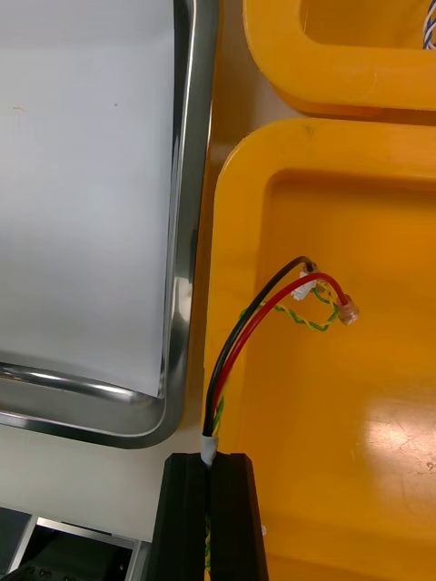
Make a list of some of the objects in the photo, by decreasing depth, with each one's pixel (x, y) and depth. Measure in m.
silver metal tray: [83, 408], 0.225 m
yellow plastic tray: [337, 427], 0.220 m
white paper sheet: [86, 93], 0.178 m
yellow plastic tray: [337, 57], 0.103 m

